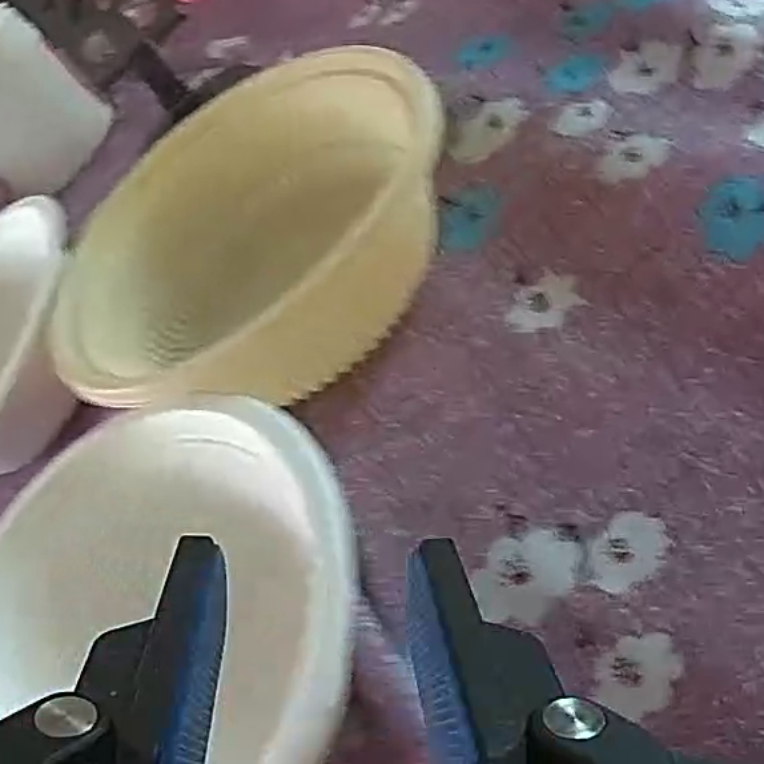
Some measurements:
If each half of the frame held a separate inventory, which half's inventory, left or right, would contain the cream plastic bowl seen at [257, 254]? Left.
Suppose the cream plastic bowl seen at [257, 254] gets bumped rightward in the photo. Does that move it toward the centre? Yes.
